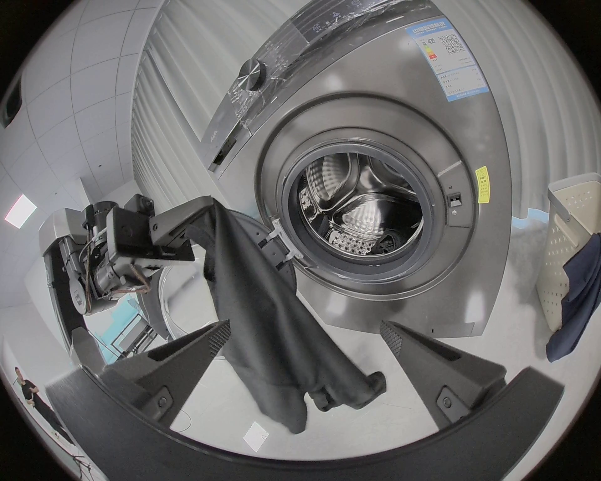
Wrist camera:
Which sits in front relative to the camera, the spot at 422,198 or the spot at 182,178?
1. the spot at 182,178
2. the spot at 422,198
2
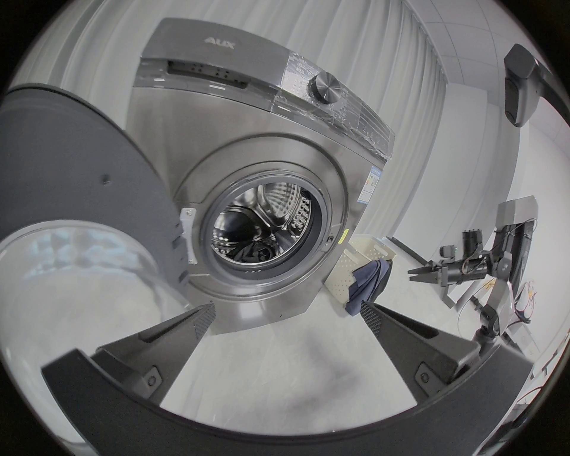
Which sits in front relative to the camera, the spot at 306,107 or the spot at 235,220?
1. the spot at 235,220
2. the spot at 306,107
2
